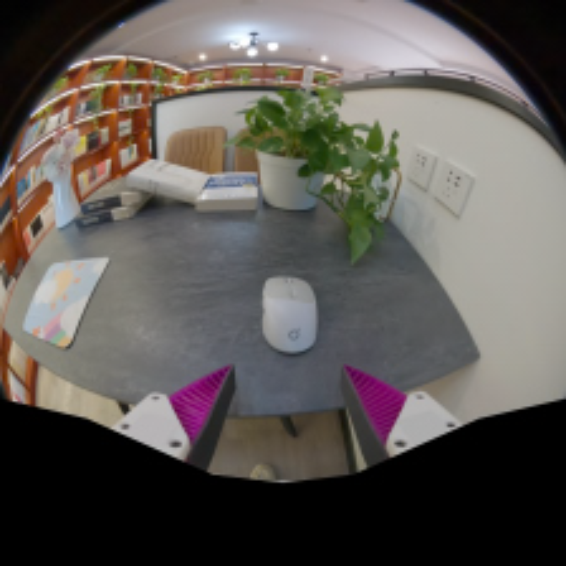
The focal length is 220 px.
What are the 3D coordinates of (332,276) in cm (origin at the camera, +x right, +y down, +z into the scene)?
(7.5, -0.9, 33.7)

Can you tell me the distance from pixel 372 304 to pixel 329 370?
0.127 metres

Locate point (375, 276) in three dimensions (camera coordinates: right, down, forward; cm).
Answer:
(15.3, -1.0, 34.7)

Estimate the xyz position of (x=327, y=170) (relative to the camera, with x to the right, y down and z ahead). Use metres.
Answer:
(0.080, -0.205, 0.363)

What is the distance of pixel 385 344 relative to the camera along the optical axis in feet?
0.828

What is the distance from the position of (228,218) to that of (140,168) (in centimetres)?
31.0

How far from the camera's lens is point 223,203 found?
0.455 metres

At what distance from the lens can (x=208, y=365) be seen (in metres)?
0.216

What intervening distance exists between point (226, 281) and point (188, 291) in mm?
57

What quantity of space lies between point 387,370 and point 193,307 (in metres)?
0.255

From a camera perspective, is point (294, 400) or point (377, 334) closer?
point (294, 400)

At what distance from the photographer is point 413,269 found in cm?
37.7

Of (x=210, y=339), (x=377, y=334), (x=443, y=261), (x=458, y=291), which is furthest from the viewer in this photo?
(x=443, y=261)

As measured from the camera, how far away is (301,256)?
366mm

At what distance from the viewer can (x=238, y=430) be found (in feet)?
2.484

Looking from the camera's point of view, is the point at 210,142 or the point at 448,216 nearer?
the point at 448,216

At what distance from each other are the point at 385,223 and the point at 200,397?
0.546 metres

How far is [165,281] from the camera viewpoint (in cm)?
29.7

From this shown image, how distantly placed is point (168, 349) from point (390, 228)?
0.520 m

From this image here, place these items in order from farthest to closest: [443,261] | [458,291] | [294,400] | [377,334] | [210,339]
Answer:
[443,261], [458,291], [377,334], [210,339], [294,400]

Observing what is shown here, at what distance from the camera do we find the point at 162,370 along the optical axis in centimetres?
20.2

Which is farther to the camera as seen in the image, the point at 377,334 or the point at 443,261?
the point at 443,261

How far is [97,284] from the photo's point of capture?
275mm
